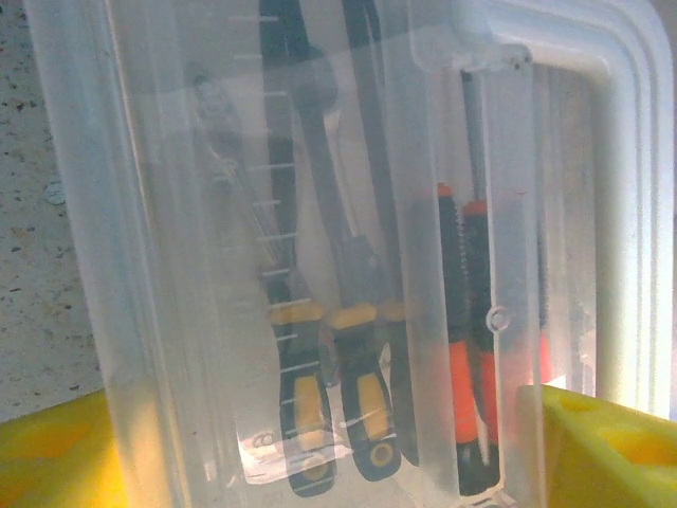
Input: In this picture, how far from the camera is point (62,363)? Measure in centimetres.
Output: The depth is 15.8 cm.
Input: I'd like to know the distance between point (36,68) and point (54,193). Measure in centimetres.
Output: Best guess: 4.5 cm.
Input: How far away from the viewer does point (40,183) sit? Measure in centimetres.
Output: Roughly 15.1 cm.
Input: Let me know whether point (59,279) is farther from the camera than 8 cm. True or false?
Output: True
Input: Tell me how far into the scene point (43,385) sits, measured from the camera. Measure in centimetres.
Output: Close to 15.5 cm.
Input: point (33,469) vs point (54,193), which is further away
Output: I'd go with point (54,193).
Input: What depth would a depth sensor at the camera report for point (36,68)? Measure in centimetres.
Output: 14.8 cm or so.
Input: In three-dimensional space, how far apart are point (33,469) and point (62,363)? Measure in centimetres.
Output: About 11.9 cm apart.
